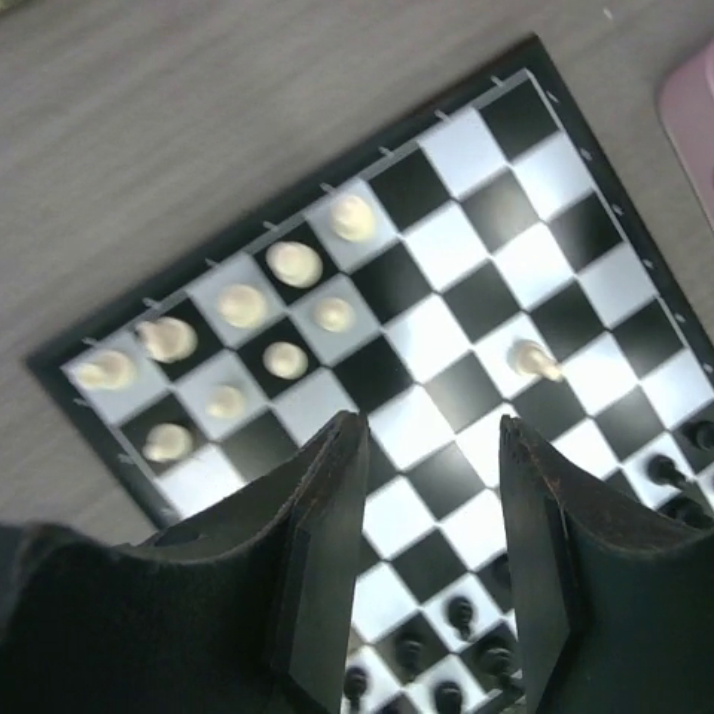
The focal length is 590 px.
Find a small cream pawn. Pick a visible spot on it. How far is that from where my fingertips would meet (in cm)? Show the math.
Where the fingertips would meet: at (431, 431), depth ≈ 14.9 cm
Small cream pawn: at (286, 360), depth ≈ 26.5 cm
Ahead = object depth − fingertip depth = 26.5 − 14.9 = 11.6 cm
Right of the fingertips ≈ -6.9 cm
Down from the fingertips ≈ -1.8 cm
Straight-line distance = √(ahead² + right² + down²) = √(11.6² + (-6.9)² + (-1.8)²) = 13.6 cm
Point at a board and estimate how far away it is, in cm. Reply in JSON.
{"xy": [510, 238], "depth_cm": 28.3}
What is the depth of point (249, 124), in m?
0.275
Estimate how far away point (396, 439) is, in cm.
28.4
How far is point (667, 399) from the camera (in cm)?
30.4
